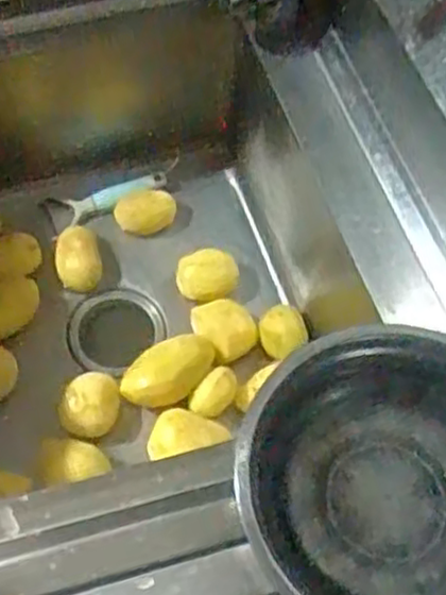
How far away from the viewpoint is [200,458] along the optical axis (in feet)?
1.93

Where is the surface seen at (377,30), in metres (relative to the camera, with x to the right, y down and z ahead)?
(0.140, -0.244, 0.720)

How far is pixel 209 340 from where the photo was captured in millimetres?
847

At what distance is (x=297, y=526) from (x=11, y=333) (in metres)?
0.44

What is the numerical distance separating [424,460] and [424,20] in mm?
363

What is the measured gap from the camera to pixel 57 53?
0.85 meters

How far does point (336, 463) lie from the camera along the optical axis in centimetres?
57.8

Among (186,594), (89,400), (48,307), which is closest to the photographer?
(186,594)

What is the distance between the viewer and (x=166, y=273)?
36.61 inches

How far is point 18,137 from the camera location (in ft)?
3.04

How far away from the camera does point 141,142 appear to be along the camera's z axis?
96.0 centimetres

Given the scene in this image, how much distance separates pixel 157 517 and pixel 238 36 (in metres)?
0.54

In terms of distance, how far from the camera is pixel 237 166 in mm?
985

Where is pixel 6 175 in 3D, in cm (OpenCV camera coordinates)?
(-27.2, -15.3, 95.8)

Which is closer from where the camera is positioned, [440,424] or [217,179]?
[440,424]

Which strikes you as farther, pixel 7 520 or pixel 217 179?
pixel 217 179

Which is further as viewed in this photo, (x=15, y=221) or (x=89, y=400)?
(x=15, y=221)

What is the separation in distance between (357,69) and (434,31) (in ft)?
0.35

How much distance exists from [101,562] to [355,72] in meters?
0.51

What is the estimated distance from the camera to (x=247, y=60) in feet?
2.90

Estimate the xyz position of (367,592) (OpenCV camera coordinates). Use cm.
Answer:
(9.8, 20.1, 53.4)

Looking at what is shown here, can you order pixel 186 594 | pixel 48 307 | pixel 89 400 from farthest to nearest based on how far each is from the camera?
pixel 48 307, pixel 89 400, pixel 186 594

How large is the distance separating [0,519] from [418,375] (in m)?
0.33
